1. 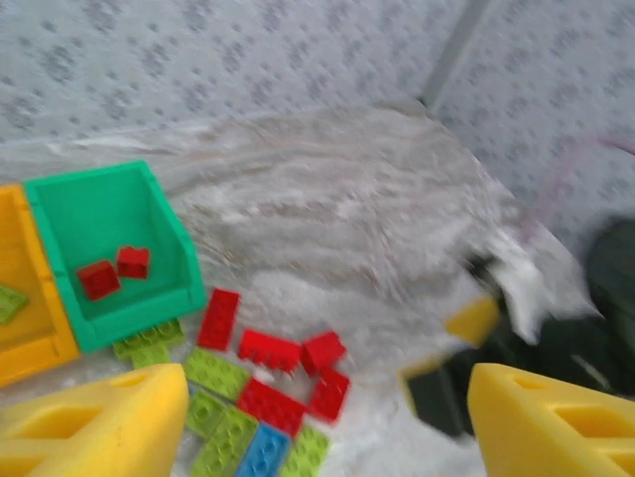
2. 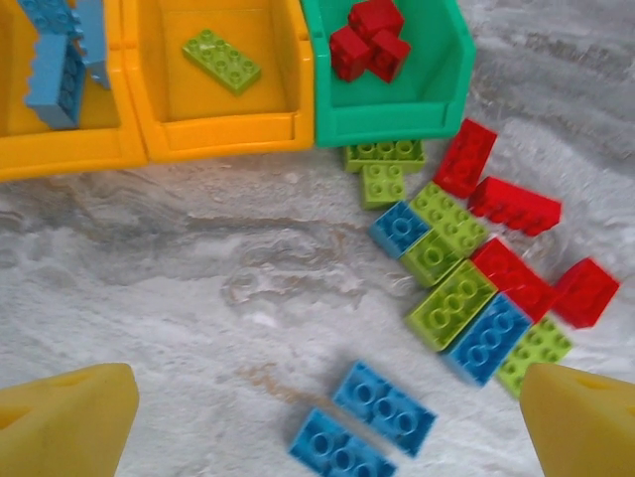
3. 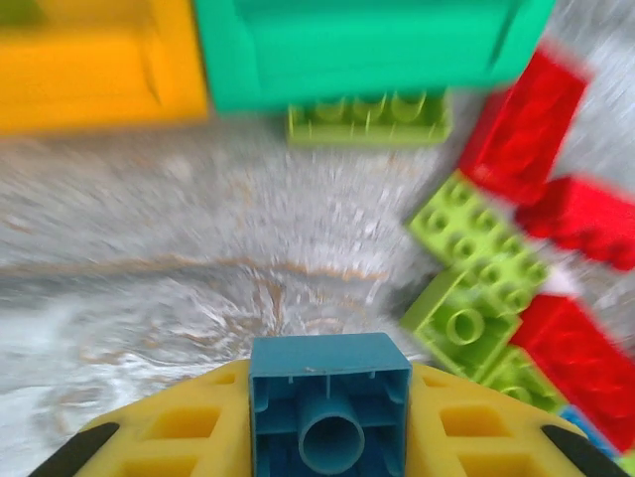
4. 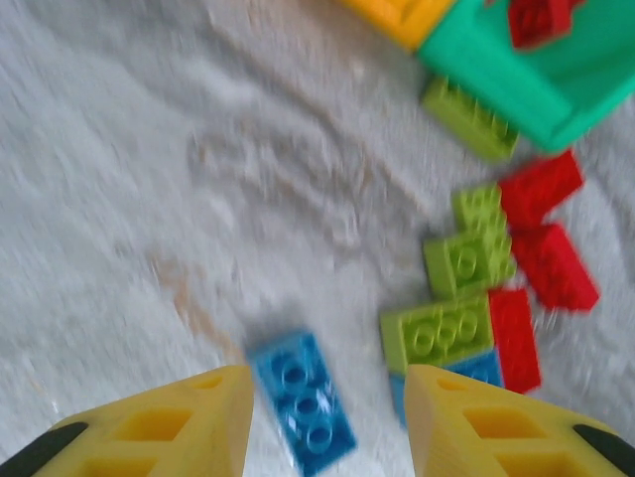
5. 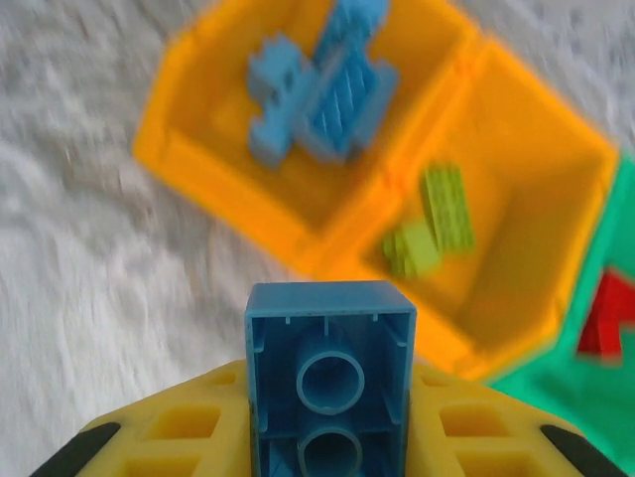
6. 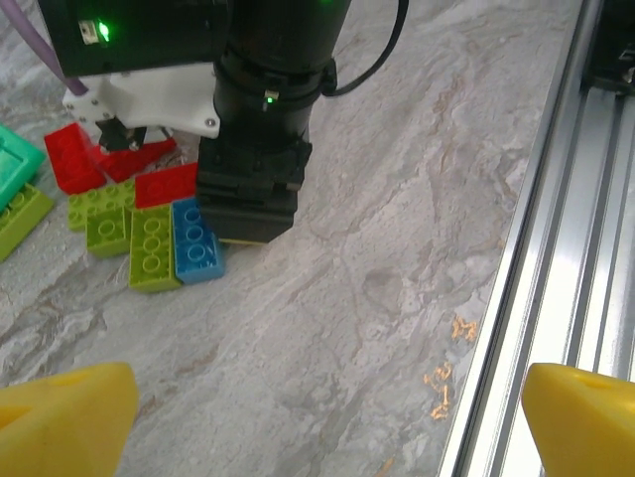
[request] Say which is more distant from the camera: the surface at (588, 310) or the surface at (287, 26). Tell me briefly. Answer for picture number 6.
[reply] The surface at (588, 310) lies farther out.
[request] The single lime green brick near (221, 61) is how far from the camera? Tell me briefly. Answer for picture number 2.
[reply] The depth is 329 mm.
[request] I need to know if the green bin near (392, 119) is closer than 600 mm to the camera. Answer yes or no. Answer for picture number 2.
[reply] yes
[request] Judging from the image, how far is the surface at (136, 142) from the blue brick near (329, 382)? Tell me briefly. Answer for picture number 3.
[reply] Approximately 127 mm.
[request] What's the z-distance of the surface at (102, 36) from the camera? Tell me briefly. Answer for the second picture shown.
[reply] Somewhere near 295 mm.
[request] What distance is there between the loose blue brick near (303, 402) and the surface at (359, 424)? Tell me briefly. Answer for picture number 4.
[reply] roughly 52 mm
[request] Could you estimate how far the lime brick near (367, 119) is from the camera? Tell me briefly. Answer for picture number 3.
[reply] I'd estimate 151 mm.
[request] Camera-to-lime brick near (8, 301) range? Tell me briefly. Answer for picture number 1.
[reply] Estimated at 376 mm.
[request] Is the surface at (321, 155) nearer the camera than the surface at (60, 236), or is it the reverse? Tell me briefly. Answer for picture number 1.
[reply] The surface at (60, 236) is closer.
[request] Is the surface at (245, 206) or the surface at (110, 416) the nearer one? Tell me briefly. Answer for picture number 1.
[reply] The surface at (110, 416), I think.
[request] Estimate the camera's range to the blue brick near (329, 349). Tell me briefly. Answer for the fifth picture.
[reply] Approximately 71 mm.
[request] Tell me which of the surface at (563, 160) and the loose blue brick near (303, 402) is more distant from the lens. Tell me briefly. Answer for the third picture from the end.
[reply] That's the surface at (563, 160).
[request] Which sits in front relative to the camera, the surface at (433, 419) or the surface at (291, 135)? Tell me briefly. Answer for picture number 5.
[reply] The surface at (433, 419) is closest.
